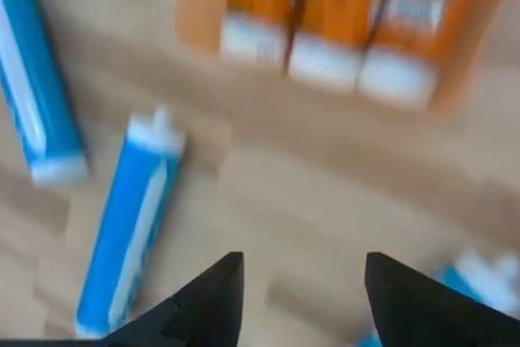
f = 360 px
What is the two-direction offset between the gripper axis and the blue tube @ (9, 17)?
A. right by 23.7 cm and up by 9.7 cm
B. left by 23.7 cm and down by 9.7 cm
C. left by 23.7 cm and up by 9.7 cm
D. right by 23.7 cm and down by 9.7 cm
C
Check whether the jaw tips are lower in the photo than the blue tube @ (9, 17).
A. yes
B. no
A
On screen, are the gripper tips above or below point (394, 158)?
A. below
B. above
A
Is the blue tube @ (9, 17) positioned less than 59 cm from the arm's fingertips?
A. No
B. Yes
B
